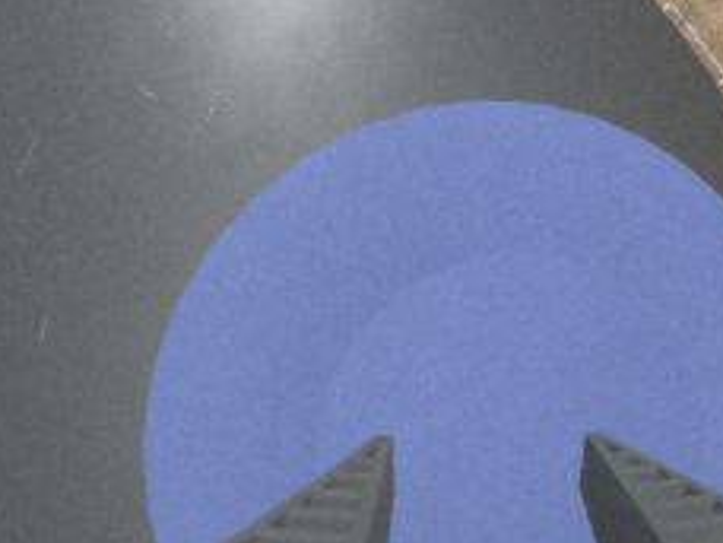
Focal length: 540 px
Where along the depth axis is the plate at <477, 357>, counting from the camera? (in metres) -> That's 0.182 metres.
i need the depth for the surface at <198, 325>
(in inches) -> Estimated at 6.7 inches.
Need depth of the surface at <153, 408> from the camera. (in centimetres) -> The depth is 16.2 centimetres.
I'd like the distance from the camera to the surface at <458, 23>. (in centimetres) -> Looks like 21.6 centimetres.
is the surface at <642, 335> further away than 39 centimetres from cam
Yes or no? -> No.
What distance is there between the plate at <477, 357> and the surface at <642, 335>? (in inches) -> approx 2.7 inches
